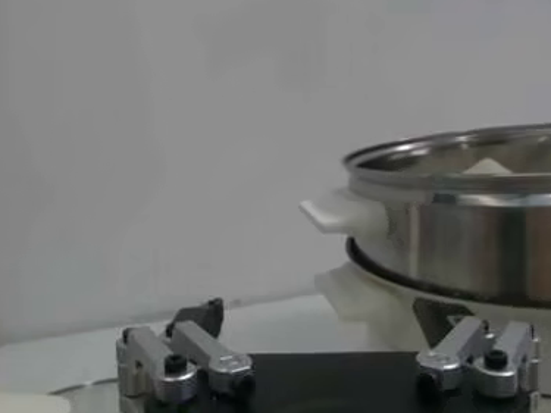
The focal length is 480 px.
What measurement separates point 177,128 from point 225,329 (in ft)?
0.872

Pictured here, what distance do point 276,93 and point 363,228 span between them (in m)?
0.367

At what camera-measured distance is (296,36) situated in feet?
2.032

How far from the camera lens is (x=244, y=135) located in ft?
2.110

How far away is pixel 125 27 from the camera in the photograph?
597mm

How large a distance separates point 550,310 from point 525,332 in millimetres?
90

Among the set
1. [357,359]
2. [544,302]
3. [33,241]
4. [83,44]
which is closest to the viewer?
[357,359]

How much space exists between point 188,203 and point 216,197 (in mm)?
38

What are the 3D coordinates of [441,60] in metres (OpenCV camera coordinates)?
(0.228, -0.199, 0.646)

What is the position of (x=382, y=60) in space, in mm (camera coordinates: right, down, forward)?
(145, -196, 639)

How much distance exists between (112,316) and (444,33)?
0.598 m

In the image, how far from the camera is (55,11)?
1.919ft

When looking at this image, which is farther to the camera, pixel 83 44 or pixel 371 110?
pixel 371 110

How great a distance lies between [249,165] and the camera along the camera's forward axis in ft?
2.141

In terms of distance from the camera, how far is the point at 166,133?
0.632 meters

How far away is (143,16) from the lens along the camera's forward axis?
1.955 feet

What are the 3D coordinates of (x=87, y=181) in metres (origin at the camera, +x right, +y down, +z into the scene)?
(-0.244, -0.033, 0.636)

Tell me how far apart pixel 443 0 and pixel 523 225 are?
486 mm

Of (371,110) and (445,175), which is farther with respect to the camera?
(371,110)

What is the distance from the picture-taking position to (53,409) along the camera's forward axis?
1.215 feet

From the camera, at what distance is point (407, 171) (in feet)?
1.510

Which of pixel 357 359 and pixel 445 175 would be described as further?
pixel 445 175

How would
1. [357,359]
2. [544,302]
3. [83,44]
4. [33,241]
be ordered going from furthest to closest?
[33,241]
[83,44]
[544,302]
[357,359]
